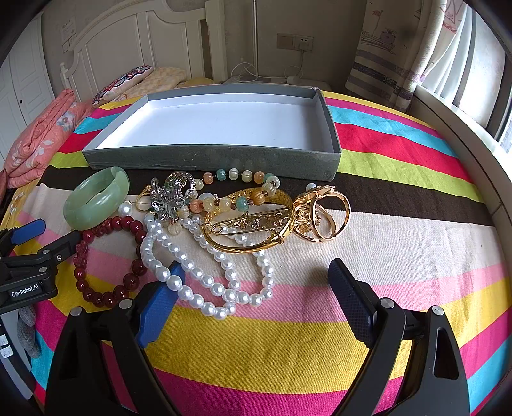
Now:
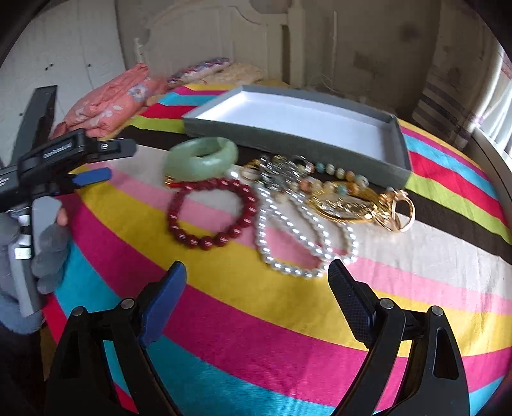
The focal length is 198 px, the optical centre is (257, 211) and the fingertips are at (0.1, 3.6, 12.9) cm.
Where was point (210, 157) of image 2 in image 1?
[103, 194]
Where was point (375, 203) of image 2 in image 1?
[291, 209]
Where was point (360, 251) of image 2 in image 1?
[278, 277]
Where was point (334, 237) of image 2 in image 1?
[243, 267]
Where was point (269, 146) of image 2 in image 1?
[171, 162]
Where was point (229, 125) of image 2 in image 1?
[127, 149]
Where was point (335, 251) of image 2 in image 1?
[246, 285]
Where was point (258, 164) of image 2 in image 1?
[150, 191]
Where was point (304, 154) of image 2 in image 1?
[206, 163]
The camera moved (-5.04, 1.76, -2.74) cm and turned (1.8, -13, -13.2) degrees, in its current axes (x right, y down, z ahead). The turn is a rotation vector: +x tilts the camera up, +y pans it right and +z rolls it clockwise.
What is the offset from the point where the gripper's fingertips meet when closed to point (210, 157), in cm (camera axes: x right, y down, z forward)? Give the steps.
In image 1: (103, 194)
Lens distortion: too large to triangulate
Depth ≈ 17.5 cm
Right of the camera ≈ -4.4 cm
Down from the camera ≈ -5.0 cm
From the fingertips = (right, down, depth) − fingertips = (-4.4, -5.0, 17.5) − (0.1, 3.6, 12.9) = (-4.5, -8.6, 4.6) cm
Between the fingers? no
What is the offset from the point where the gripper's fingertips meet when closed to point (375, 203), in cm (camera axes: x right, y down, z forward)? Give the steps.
In image 1: (291, 209)
Lens distortion: too large to triangulate
Depth ≈ 13.8 cm
Right of the camera ≈ 9.4 cm
Down from the camera ≈ -0.7 cm
From the fingertips = (right, down, depth) − fingertips = (9.4, -0.7, 13.8) − (0.1, 3.6, 12.9) = (9.3, -4.3, 0.9) cm
Between the fingers? no
